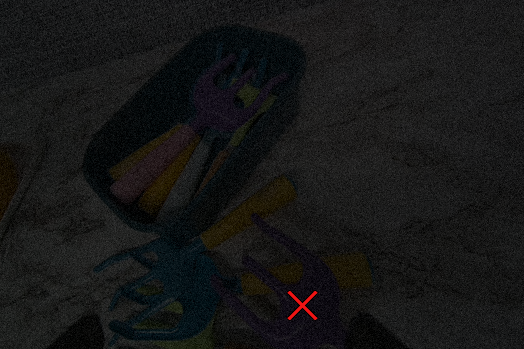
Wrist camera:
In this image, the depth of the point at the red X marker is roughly twenty centimetres.
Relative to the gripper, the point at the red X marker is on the right.
